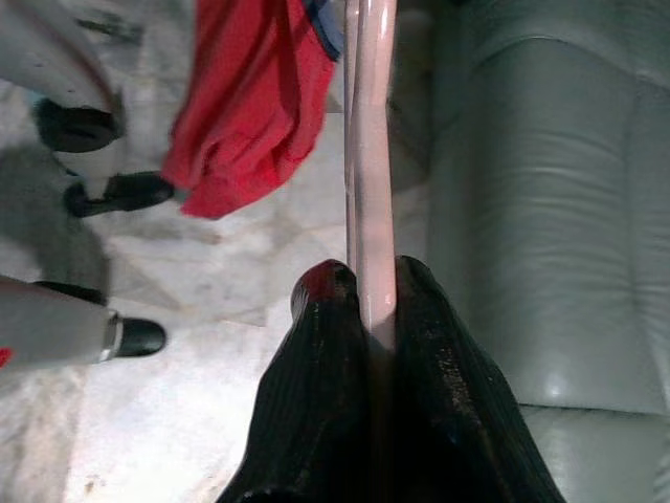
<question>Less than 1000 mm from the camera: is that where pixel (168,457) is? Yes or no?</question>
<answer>yes</answer>
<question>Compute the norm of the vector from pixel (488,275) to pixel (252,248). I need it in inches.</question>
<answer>Looks like 17.2 in.</answer>
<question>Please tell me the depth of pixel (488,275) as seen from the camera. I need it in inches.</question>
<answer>It's 23.3 in away.</answer>
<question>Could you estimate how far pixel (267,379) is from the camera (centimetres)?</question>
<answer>I'd say 6.4 cm.</answer>
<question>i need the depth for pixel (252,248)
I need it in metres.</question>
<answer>It's 0.815 m away.</answer>
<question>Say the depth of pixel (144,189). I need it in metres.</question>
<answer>Around 0.746 m.</answer>
